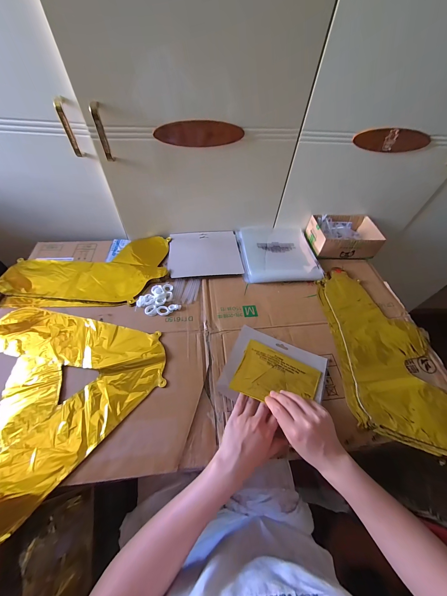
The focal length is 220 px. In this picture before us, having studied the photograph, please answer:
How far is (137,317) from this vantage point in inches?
20.37

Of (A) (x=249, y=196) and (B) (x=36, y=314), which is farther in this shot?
(A) (x=249, y=196)

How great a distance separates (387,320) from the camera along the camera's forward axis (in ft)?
1.80

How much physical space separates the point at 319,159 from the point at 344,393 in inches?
26.87

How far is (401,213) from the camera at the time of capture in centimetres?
74.8

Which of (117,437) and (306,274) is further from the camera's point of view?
(306,274)

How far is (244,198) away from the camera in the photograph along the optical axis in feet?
2.17

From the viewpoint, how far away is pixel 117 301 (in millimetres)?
538

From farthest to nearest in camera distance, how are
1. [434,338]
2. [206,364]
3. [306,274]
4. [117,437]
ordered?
1. [434,338]
2. [306,274]
3. [206,364]
4. [117,437]

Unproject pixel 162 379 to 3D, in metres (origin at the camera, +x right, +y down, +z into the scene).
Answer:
(-0.121, 0.160, 0.441)

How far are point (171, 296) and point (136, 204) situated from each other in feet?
0.93

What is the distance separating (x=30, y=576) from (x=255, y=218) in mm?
1205

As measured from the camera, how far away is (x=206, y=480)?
0.31m

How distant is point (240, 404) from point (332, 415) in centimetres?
19.3

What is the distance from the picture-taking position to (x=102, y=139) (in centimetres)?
46.3

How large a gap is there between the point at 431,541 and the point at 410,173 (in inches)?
32.94

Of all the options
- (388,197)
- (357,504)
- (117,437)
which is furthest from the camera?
(388,197)

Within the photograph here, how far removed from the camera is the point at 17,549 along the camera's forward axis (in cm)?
62.4

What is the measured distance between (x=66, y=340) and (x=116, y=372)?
0.14 meters

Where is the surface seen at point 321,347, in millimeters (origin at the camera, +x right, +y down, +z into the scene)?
(224, 112, 508)

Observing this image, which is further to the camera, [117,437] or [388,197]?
[388,197]

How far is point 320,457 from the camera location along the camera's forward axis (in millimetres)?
332

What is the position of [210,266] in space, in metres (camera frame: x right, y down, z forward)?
(-0.036, -0.088, 0.625)
